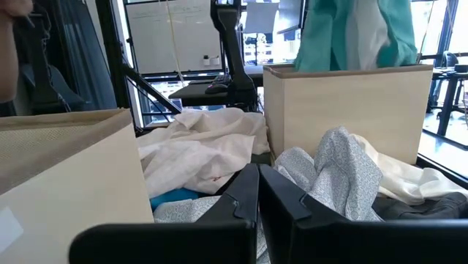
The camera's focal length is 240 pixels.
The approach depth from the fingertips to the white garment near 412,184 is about 24 centimeters.
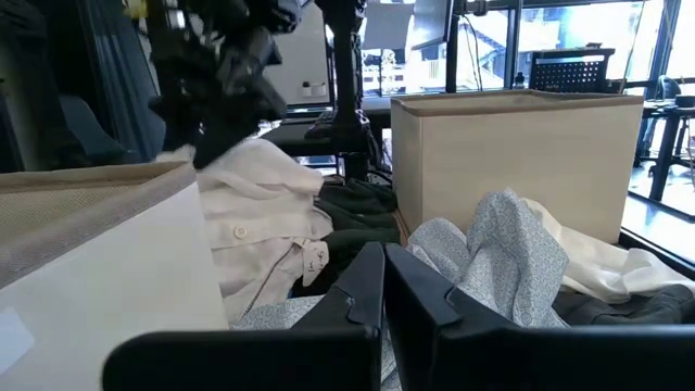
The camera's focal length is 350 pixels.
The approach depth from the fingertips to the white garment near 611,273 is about 24 centimeters.
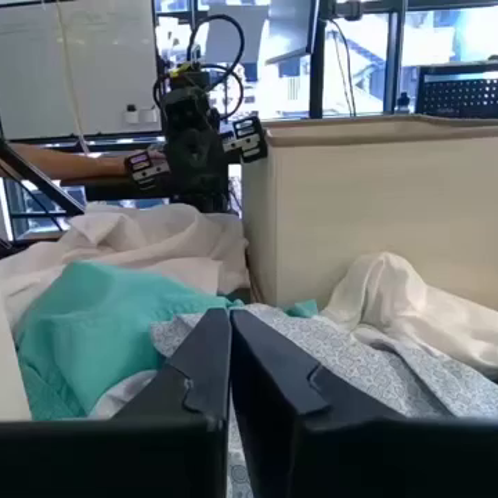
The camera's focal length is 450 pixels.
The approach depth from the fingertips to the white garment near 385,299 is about 30 centimeters.
